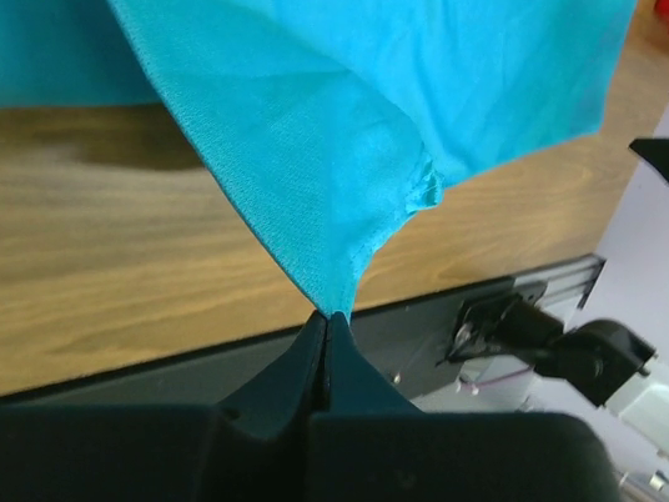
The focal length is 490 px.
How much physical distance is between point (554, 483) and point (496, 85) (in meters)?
0.354

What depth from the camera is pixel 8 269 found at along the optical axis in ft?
0.608

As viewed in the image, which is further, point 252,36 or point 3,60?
point 252,36

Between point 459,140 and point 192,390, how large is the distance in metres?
0.240

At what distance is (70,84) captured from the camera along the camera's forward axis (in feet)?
0.559

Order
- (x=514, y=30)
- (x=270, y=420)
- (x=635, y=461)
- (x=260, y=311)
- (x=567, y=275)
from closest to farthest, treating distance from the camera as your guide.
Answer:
(x=270, y=420) < (x=260, y=311) < (x=514, y=30) < (x=567, y=275) < (x=635, y=461)

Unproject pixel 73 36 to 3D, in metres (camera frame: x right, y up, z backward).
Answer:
(-0.087, 0.071, -0.164)

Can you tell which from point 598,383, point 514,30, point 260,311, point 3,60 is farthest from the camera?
point 598,383

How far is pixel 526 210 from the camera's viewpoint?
48.7cm

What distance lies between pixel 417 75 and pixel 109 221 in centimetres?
18.6

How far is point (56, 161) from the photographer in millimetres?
180

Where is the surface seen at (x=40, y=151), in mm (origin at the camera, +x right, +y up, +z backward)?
(-104, 35, -175)

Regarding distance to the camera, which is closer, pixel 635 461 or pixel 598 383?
pixel 598 383

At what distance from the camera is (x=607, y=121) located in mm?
528

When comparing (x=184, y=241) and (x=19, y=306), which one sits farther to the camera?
(x=184, y=241)

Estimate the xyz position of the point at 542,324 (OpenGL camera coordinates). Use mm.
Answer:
(220, -77, -508)

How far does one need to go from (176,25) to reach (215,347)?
0.567ft

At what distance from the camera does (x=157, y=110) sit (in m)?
0.196

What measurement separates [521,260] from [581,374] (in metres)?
0.137

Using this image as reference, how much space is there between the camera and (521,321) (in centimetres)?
51.9

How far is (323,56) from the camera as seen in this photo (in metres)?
0.231

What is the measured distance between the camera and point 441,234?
0.393m

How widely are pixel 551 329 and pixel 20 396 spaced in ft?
1.524
